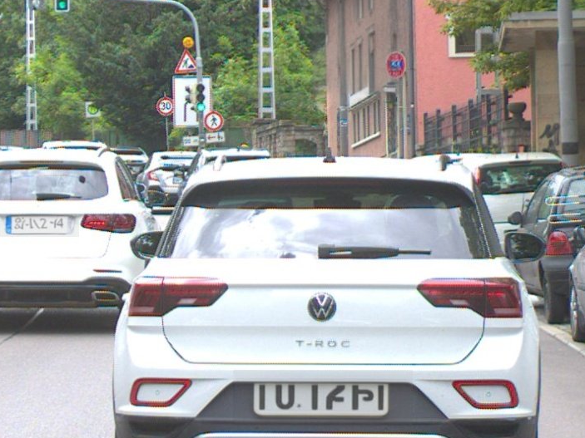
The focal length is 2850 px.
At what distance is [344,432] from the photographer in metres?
10.8

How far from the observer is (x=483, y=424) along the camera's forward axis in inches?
421

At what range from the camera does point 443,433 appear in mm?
10722

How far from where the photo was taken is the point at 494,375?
35.5ft

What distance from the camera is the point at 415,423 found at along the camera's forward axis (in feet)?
35.0

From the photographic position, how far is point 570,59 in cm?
4489

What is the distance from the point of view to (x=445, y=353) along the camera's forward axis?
10.8 m

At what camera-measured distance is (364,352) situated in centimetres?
1078
